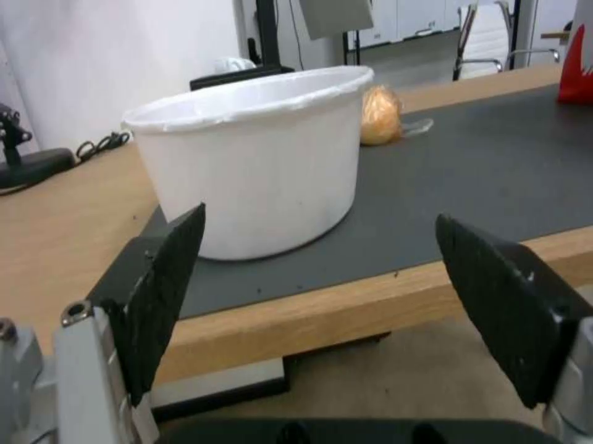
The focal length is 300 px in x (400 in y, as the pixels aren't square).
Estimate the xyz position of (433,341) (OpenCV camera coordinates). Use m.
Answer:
(0.582, 0.379, 1.261)

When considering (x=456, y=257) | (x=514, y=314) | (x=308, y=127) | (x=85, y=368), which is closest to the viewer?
(x=85, y=368)

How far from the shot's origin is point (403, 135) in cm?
46.0

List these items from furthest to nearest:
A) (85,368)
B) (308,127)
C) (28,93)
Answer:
(28,93) → (308,127) → (85,368)

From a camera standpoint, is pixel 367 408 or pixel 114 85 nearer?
pixel 114 85

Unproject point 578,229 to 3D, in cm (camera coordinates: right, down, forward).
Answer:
(21.5, 0.4, 22.6)

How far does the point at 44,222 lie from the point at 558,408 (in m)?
0.525

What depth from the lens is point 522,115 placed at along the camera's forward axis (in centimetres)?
46.4

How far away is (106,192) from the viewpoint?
46.9cm

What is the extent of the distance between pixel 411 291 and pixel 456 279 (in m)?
0.097

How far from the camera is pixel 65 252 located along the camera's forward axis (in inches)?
12.65

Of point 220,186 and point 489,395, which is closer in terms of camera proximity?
point 220,186

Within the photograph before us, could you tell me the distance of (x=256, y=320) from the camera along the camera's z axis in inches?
8.15

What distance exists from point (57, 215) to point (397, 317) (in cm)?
45.6

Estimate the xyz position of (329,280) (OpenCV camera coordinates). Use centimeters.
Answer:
(2.5, 3.2, 22.2)

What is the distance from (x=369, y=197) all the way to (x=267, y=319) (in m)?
0.162

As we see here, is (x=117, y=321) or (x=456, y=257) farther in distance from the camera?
(x=456, y=257)

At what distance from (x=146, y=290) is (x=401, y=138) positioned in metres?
0.440

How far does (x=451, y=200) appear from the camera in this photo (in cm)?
28.6

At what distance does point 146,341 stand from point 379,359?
126.7 centimetres

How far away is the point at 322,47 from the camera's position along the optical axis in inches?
114.88

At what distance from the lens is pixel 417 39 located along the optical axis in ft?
9.367

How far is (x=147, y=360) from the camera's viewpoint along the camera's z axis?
8.6cm
